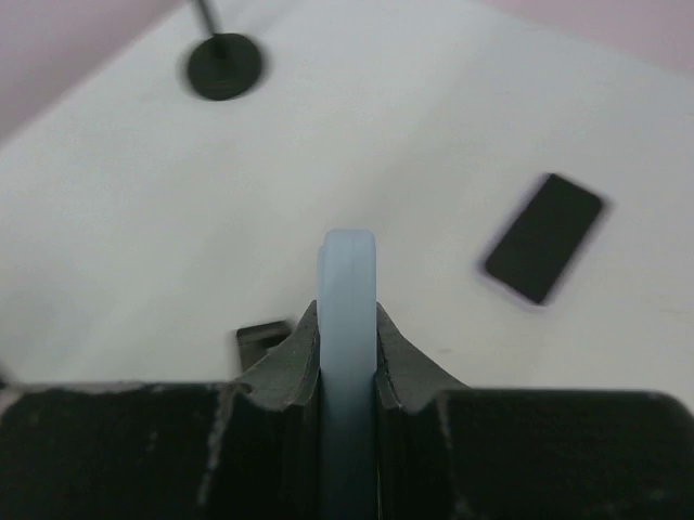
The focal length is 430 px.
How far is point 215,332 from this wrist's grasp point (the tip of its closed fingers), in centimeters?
28.0

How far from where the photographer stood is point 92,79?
561 mm

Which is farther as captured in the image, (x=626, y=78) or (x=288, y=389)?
(x=626, y=78)

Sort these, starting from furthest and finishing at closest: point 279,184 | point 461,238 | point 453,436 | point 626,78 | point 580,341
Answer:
point 626,78 > point 279,184 > point 461,238 > point 580,341 > point 453,436

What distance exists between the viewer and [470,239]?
41.8 centimetres

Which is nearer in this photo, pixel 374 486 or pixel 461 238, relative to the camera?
pixel 374 486

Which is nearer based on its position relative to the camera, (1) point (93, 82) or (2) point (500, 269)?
(2) point (500, 269)

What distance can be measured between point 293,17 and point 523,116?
34.4 cm

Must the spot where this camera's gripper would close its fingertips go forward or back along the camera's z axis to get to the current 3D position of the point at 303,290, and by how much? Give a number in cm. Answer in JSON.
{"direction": "forward", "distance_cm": 25.7}

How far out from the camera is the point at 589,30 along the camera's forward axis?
0.525m

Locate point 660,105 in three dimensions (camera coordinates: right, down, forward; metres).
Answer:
(0.349, -0.178, 0.474)

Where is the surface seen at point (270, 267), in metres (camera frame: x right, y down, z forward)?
(-0.080, 0.004, 0.420)

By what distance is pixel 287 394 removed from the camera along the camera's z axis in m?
0.072

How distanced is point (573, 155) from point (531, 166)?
48 millimetres

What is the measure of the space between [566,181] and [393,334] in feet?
1.293

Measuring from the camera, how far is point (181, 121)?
1.687ft

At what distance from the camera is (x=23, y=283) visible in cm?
43.1

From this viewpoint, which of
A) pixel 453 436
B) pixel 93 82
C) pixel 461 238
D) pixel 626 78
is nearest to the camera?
pixel 453 436

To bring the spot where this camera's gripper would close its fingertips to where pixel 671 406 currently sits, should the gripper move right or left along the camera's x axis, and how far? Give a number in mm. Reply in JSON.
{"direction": "right", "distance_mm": 27}

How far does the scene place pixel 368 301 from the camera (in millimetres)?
97

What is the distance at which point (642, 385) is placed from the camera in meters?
0.347

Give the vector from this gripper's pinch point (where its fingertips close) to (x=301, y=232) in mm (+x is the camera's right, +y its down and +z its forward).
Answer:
(-50, -48, 285)

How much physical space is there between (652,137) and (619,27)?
15.5cm

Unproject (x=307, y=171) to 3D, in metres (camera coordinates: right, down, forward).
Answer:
(-0.049, -0.101, 0.468)

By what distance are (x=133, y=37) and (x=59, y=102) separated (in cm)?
16.2

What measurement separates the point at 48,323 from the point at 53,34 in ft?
1.283

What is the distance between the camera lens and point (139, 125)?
0.517 meters
